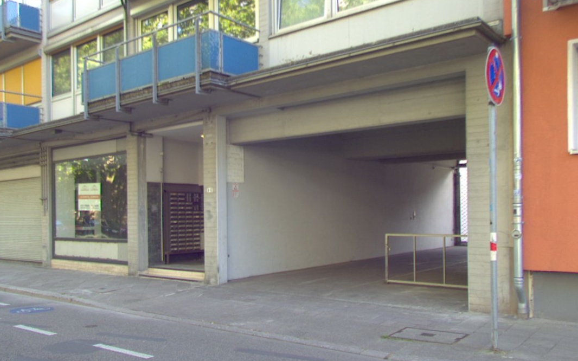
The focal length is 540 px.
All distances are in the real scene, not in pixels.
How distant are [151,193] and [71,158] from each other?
3.19 meters

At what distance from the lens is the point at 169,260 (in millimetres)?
12973

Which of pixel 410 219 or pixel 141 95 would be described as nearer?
pixel 141 95

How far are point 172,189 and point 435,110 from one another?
693 cm

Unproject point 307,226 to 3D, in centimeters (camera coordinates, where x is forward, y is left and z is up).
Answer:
(1356, -43, -112)

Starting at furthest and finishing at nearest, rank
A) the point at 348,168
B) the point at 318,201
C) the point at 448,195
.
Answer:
the point at 448,195 → the point at 348,168 → the point at 318,201

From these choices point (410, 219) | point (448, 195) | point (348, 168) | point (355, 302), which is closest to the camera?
point (355, 302)

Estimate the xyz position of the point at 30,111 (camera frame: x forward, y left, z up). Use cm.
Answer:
(1462, 726, 191)

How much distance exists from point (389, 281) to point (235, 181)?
3.67m

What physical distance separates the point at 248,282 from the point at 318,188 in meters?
3.79

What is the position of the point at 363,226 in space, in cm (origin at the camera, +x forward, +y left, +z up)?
(1596, -211, -131)

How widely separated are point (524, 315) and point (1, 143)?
13449 mm

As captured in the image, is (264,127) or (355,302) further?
(264,127)

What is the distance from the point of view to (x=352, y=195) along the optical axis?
15.4 metres

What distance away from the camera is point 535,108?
738 cm

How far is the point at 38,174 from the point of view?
1509 centimetres

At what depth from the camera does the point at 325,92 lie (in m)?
9.39

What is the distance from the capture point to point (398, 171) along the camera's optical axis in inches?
710

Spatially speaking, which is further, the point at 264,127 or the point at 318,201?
the point at 318,201

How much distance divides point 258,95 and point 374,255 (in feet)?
26.4

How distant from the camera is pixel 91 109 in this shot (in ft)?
36.5

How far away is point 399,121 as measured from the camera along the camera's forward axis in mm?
9234

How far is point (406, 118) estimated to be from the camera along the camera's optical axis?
9156mm
